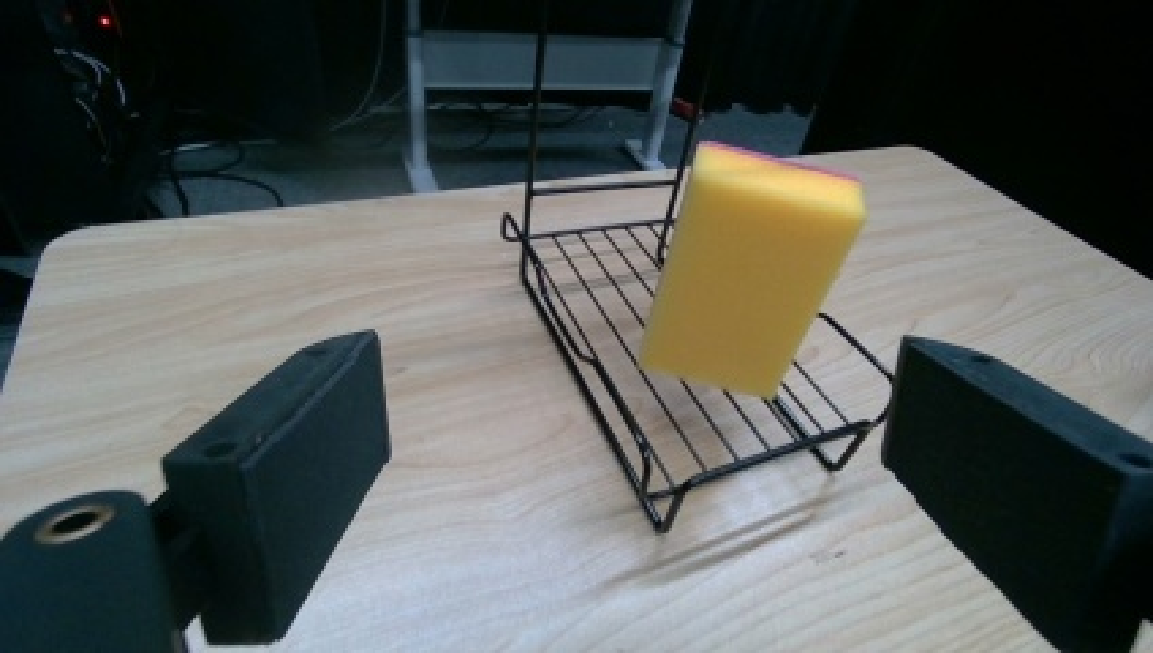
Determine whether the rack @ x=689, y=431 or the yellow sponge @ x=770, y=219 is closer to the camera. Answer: the yellow sponge
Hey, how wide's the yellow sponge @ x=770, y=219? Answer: approximately 7 cm
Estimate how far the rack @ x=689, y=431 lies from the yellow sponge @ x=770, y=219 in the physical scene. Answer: approximately 13 cm
